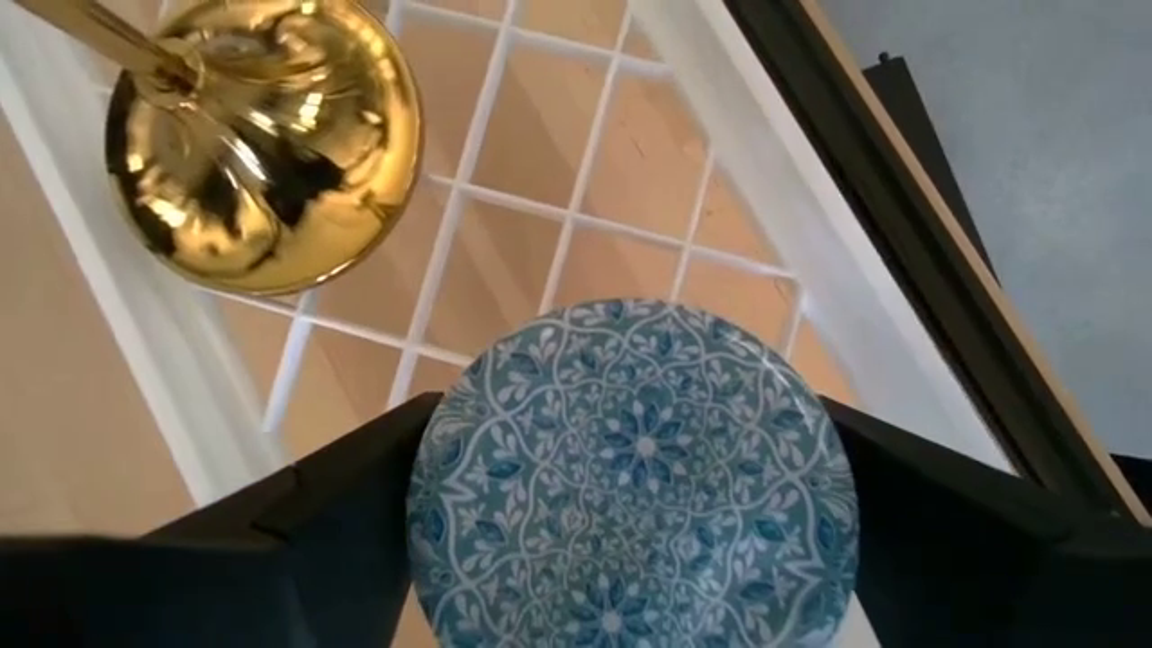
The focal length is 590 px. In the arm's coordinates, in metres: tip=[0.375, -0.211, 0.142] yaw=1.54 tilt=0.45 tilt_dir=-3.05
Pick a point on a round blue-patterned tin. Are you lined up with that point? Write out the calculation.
Round blue-patterned tin: pixel (629, 477)
Spot straight below the gripper: (630, 422)
Error right in the image ≈ -0.001 m
Error up in the image ≈ -0.005 m
Image right, in the arm's axes = (cos(yaw), sin(yaw)) = (cos(1.54), sin(1.54)) = (0.031, 1.000)
Image up, in the arm's axes = (-sin(yaw), cos(yaw)) = (-1.000, 0.031)
Move = error right × image right + error up × image up = -0.001 × (0.031, 1.000) + (-0.005) × (-1.000, 0.031) = (0.005, -0.001) m
New position = tip + move = (0.375, -0.211) + (0.005, -0.001) = (0.380, -0.212) m
Distance to move = √(0.005² + (-0.001)²) = 0.005 m
Lined up (within 0.02 m)? 0.005 < 0.02, so yes
